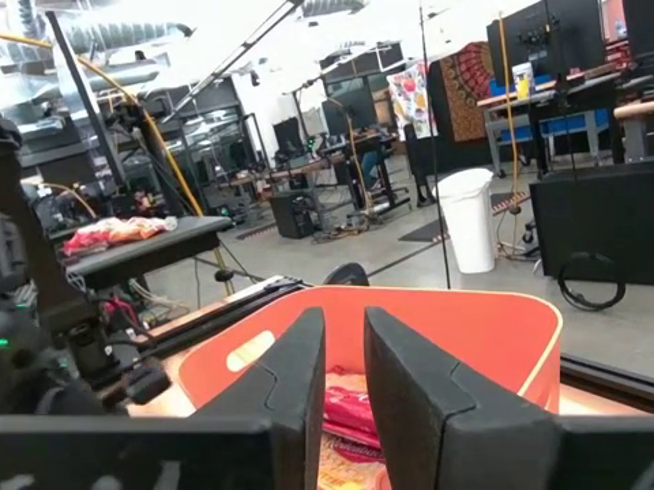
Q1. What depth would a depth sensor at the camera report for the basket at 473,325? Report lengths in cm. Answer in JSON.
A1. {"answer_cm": 35}

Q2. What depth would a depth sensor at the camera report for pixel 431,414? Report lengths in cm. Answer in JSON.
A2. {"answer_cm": 7}

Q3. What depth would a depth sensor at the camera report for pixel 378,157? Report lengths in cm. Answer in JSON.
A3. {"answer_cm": 431}

